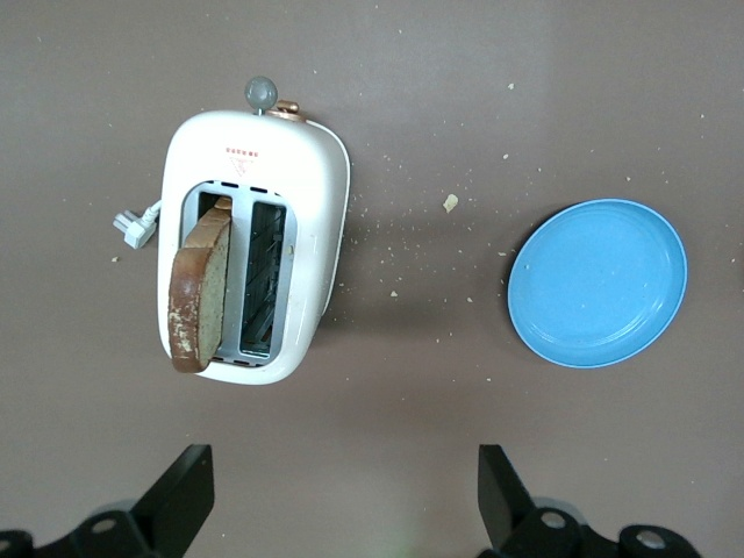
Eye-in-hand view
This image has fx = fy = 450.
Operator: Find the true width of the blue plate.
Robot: 19.9 centimeters
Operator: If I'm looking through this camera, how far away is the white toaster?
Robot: 33.4 centimeters
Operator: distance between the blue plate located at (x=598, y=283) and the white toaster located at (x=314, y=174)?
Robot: 36.3 centimeters
